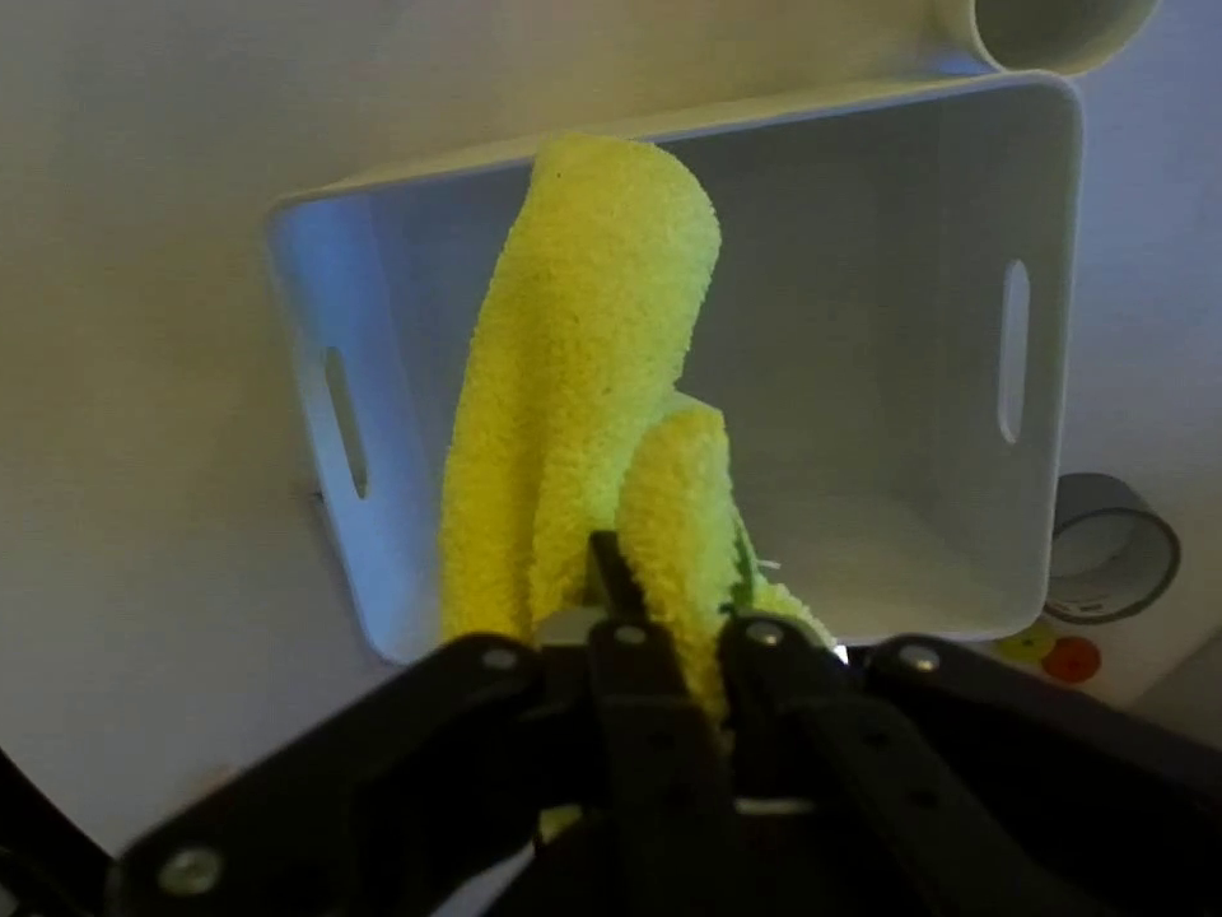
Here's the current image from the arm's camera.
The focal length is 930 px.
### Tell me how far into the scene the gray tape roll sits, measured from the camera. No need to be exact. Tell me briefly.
About 0.64m from the camera.

